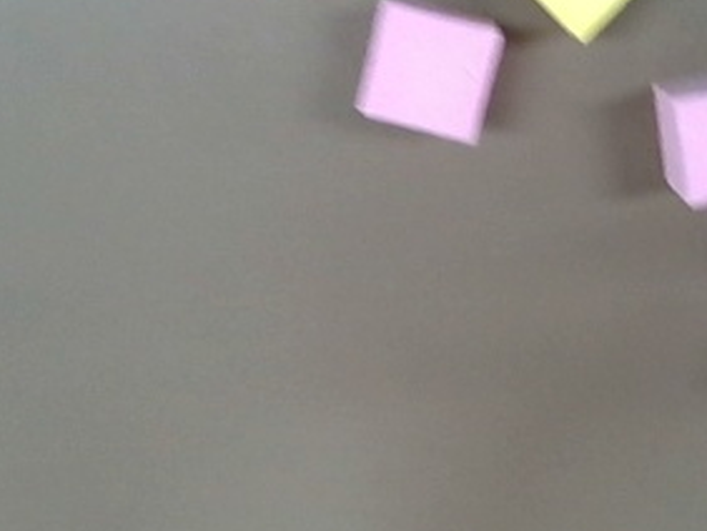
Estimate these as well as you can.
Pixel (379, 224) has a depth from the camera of 23.5 in.
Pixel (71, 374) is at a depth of 25.7 in.
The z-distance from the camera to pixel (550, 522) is 25.5 in.
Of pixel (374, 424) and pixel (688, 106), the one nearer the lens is pixel (688, 106).
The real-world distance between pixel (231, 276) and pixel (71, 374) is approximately 5.0 in.
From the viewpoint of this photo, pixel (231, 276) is 24.4 in away.
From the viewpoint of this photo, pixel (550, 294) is 23.6 in away.
